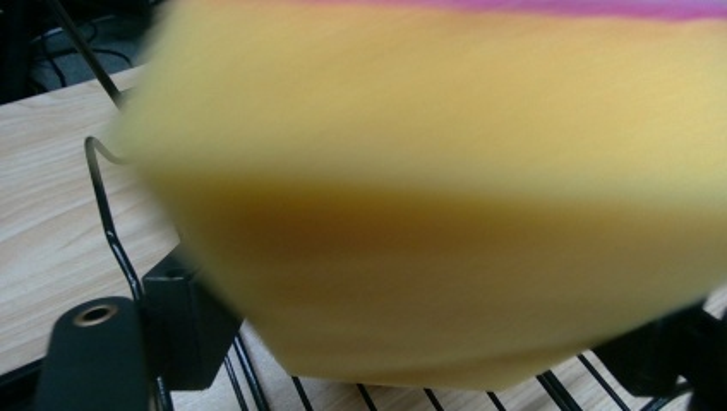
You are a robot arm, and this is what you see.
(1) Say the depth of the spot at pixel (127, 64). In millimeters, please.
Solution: 1256 mm
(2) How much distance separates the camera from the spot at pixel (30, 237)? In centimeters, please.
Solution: 18.7 cm
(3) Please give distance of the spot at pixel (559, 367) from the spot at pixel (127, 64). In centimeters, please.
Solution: 151.4 cm
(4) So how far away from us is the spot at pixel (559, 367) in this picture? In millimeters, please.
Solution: 155 mm
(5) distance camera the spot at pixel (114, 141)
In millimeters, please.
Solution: 224 mm
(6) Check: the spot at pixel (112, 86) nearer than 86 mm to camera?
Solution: no
